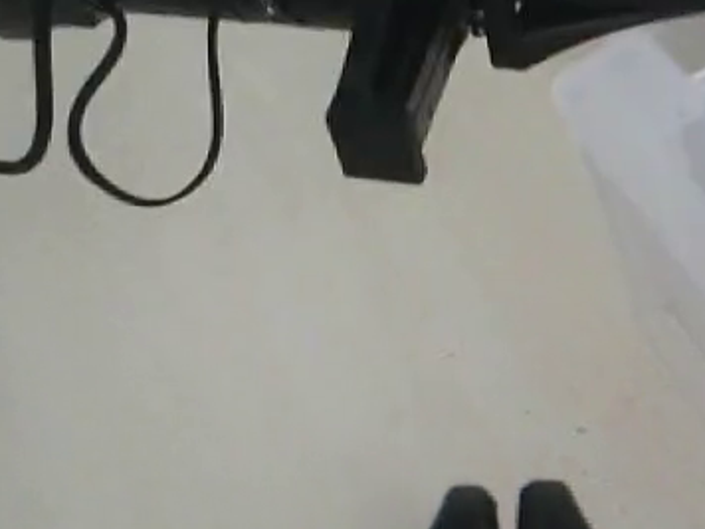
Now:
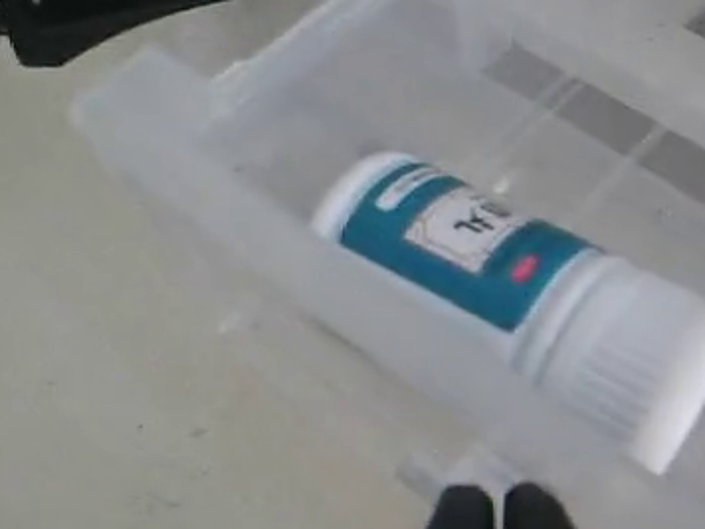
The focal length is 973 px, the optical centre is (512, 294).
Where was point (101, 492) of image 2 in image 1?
[487, 469]
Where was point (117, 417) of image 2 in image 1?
[508, 398]
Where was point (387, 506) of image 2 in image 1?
out of view
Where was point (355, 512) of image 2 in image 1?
out of view
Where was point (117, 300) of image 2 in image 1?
[519, 282]
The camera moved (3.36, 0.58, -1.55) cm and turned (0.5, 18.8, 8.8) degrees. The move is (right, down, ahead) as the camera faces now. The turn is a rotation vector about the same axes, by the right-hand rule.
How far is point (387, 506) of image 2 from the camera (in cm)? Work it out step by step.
In image 1: out of view, so can't triangulate
Estimated depth ~ 34.3 cm
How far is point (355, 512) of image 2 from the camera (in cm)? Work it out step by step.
In image 1: out of view, so can't triangulate
Estimated depth ~ 34.3 cm
